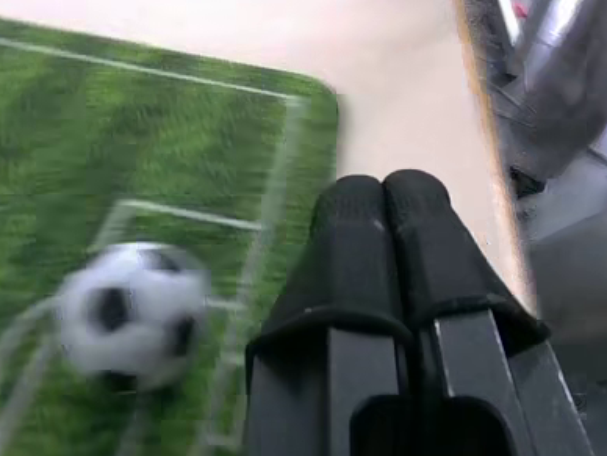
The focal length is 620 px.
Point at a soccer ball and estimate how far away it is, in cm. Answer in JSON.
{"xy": [129, 309], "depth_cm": 9.1}
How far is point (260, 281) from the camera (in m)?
0.120
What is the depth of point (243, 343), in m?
0.109
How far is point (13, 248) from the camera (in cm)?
11.8
